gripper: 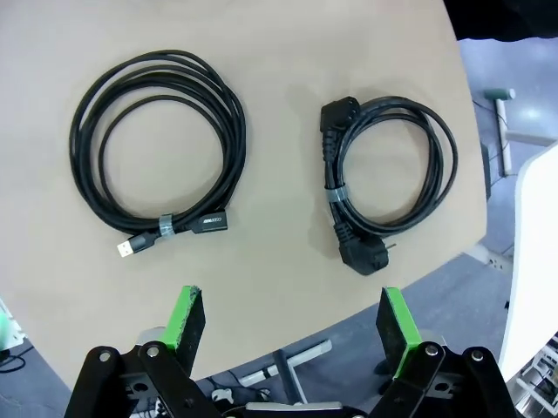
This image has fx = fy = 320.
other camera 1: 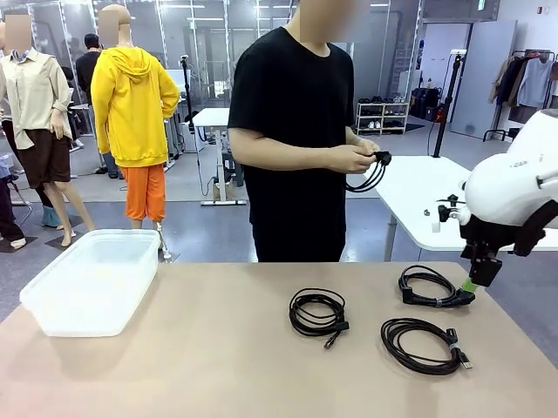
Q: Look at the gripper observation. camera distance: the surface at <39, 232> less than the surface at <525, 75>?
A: yes
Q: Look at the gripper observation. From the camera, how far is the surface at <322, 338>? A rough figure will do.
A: 1488 mm
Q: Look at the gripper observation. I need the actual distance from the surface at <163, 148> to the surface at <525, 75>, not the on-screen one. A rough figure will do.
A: 2111 mm
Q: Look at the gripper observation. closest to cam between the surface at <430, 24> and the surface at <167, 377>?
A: the surface at <167, 377>
